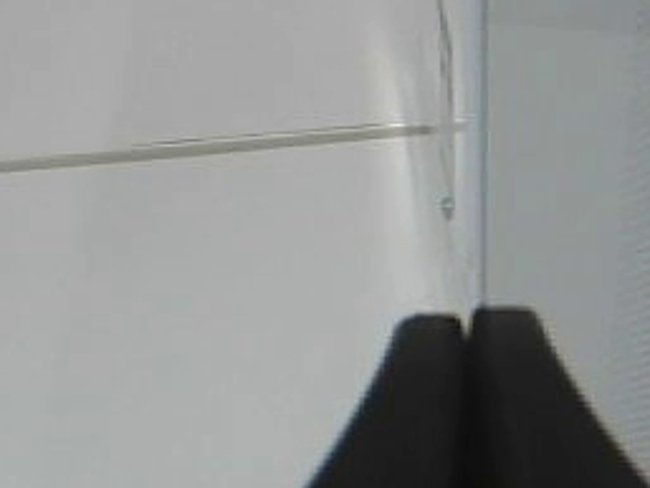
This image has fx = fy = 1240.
Which is closest to the camera between the surface at [302, 130] and the surface at [84, 357]?
The surface at [84, 357]

I want to know how far the surface at [355, 211] is from the camera.
0.534 metres

Tell me which of the surface at [130, 221] and the surface at [428, 418] sits nearer to the lens.
The surface at [428, 418]

